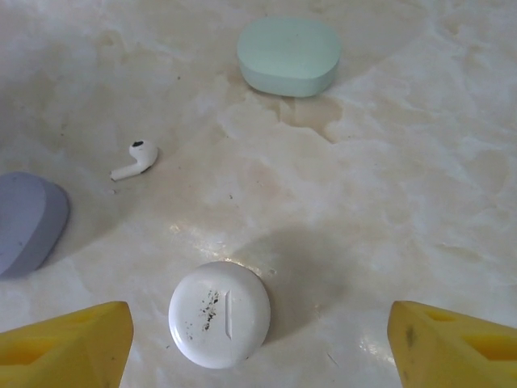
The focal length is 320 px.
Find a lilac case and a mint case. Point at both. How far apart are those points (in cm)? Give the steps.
Lilac case: at (28, 220), depth ≈ 16.0 cm
Mint case: at (288, 56), depth ≈ 17.6 cm
Offset across the image ≈ 16.1 cm
Depth offset = 17.6 - 16.0 = 1.6 cm
Total distance = √(offset across the image² + depth offset²) = √(16.1² + 1.6²) = 16.2 cm
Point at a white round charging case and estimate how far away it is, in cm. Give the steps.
Position in the image: (220, 314)
Opposite edges: (176, 345), (263, 283)
Apparent size = √((263 - 176)² + (345 - 283)²) = 107 px
Real size ≈ 5.0 cm
Distance = focal length × real size / apparent size = 320 × 5.0 / 107 = 15.0 cm
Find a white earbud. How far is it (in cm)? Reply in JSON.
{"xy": [144, 155], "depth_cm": 18.4}
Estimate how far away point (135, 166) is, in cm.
18.8
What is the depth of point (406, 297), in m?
0.16
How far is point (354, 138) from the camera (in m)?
0.19
